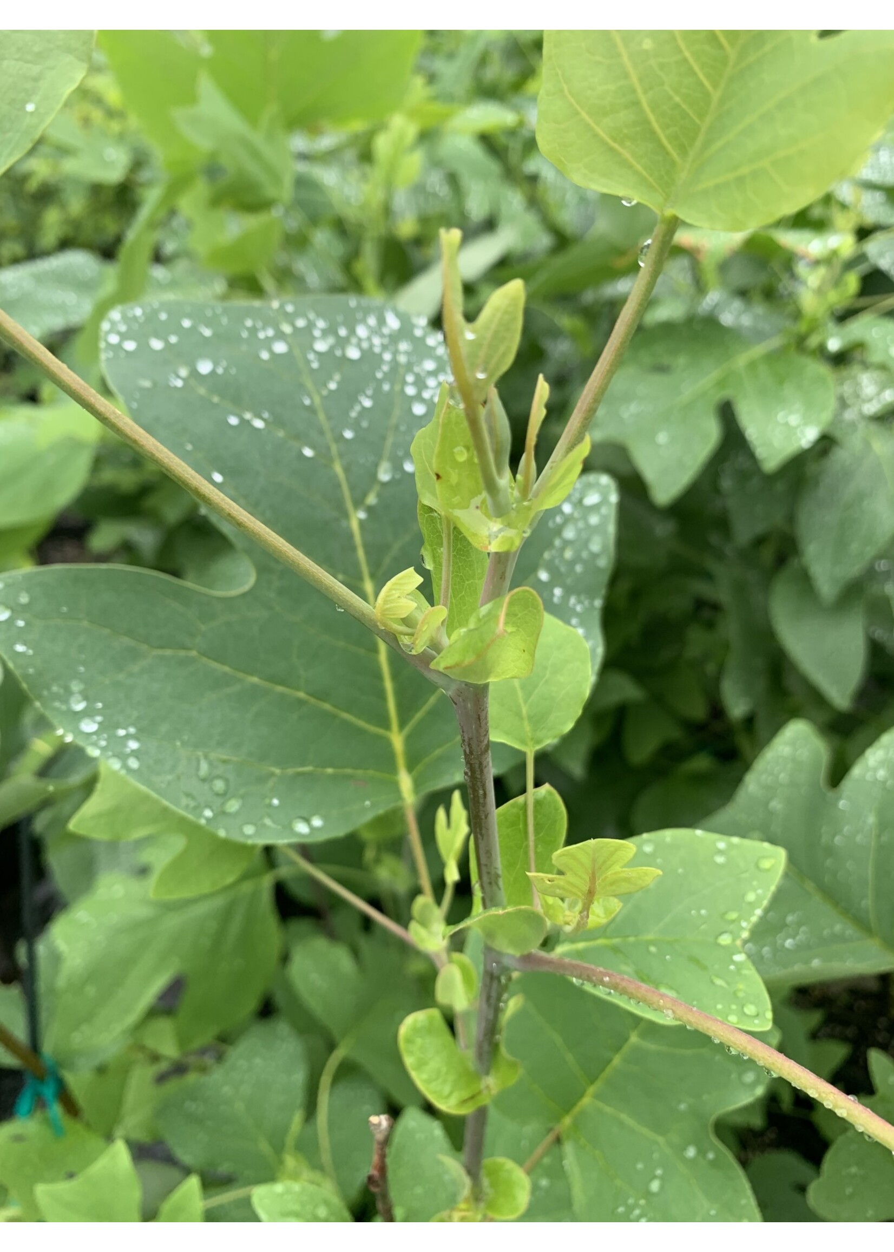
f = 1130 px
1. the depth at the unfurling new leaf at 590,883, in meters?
Somewhere near 0.24 meters.
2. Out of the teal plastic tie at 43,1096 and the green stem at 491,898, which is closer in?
That's the green stem.
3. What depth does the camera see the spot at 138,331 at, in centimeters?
About 37 centimeters.
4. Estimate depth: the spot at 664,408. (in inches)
Roughly 21 inches.
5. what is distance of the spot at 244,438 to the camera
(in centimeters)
About 36 centimeters from the camera.
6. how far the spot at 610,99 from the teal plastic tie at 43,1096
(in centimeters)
Estimated: 42 centimeters.
